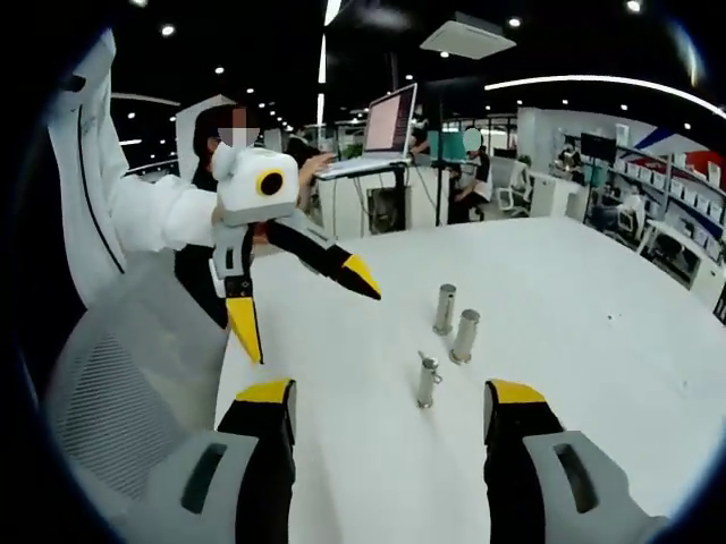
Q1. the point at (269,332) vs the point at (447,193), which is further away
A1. point at (447,193)

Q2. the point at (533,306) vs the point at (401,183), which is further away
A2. point at (401,183)

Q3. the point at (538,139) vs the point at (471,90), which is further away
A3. point at (538,139)

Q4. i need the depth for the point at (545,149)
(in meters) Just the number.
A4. 3.87

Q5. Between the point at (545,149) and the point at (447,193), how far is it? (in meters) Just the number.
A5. 4.11

